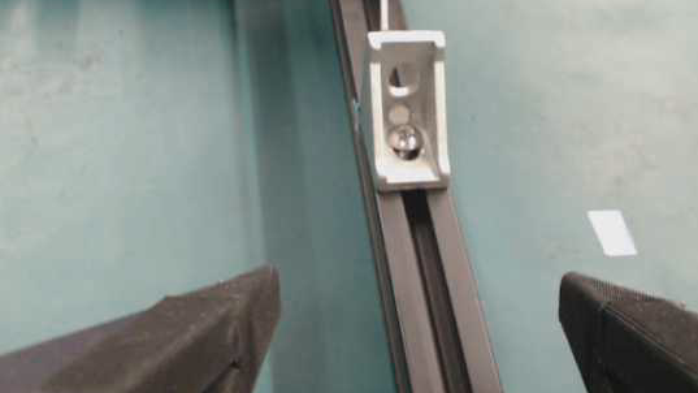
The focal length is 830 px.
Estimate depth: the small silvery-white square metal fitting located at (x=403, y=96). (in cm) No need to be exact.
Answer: 21 centimetres, roughly.
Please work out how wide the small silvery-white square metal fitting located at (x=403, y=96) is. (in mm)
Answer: It's about 21 millimetres across.
